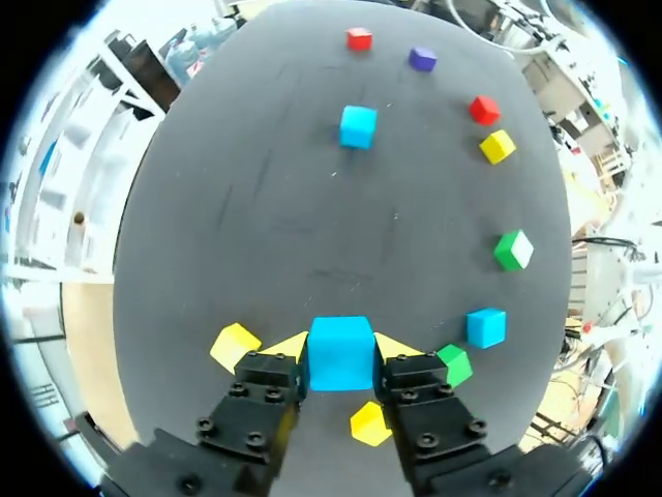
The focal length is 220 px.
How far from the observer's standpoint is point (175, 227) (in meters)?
0.19

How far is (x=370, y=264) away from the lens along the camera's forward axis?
189 mm

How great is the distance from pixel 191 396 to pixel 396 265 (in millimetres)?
270

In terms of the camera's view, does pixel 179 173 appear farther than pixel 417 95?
No

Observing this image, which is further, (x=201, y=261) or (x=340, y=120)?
(x=340, y=120)

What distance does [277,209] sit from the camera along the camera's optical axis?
19.2 cm

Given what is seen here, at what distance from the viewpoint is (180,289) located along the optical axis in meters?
0.18

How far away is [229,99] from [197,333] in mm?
287

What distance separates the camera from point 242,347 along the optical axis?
0.15 m

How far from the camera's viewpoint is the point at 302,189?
19.5 centimetres

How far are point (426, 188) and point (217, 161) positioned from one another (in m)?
0.22

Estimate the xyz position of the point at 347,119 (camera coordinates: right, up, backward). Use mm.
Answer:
(6, 123, -174)

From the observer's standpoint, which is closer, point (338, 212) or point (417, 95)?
point (338, 212)

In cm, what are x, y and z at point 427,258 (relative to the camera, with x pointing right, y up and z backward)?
(8.1, -0.5, -19.2)

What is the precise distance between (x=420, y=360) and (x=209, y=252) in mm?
200

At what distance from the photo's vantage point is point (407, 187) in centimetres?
19.8

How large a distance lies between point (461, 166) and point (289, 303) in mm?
232

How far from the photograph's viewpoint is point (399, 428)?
4.9cm

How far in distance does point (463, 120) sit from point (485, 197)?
11.2 cm

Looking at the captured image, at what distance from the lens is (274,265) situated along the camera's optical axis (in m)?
0.19

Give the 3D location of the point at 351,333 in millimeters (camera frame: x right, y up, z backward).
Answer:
(5, -36, -93)
